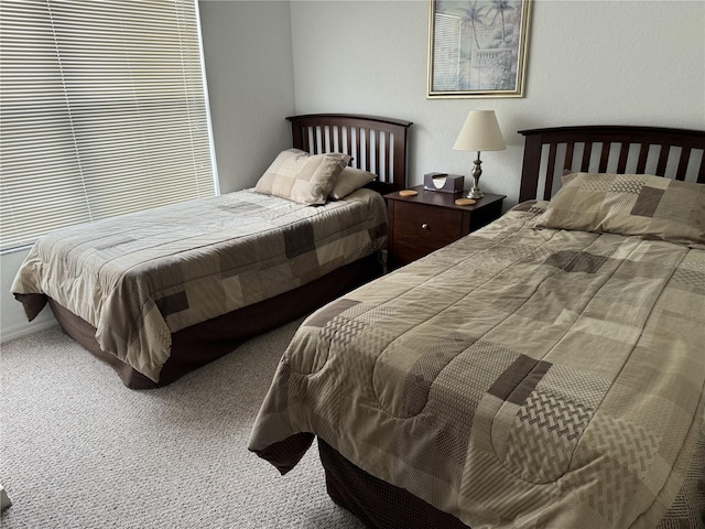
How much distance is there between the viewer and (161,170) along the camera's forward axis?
10.7 feet

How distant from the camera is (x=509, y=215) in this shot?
2447mm

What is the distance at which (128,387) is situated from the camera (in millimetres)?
2248

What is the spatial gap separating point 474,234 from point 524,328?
940mm

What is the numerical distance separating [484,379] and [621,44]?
2.12 m

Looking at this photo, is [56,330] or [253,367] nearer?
[253,367]

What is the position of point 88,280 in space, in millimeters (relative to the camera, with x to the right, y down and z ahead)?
(-1217, 74, 2221)

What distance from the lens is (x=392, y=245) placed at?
299 cm

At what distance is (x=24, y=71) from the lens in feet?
8.45

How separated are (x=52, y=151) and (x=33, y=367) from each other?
3.96 feet

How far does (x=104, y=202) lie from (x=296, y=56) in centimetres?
181

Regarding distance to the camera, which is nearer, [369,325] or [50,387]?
[369,325]

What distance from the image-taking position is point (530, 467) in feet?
3.14

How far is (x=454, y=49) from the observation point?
9.51 ft

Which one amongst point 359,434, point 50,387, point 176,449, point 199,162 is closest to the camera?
point 359,434

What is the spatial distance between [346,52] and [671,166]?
7.13 feet

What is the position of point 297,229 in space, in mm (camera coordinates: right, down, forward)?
(-306, -195, 2705)

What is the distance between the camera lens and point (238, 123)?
355cm

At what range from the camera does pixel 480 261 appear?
1.82m

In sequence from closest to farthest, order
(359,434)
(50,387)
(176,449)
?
1. (359,434)
2. (176,449)
3. (50,387)

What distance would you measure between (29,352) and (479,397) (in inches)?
100

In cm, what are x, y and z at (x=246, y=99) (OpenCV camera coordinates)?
(-78, -121, 355)

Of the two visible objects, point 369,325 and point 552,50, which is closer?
point 369,325
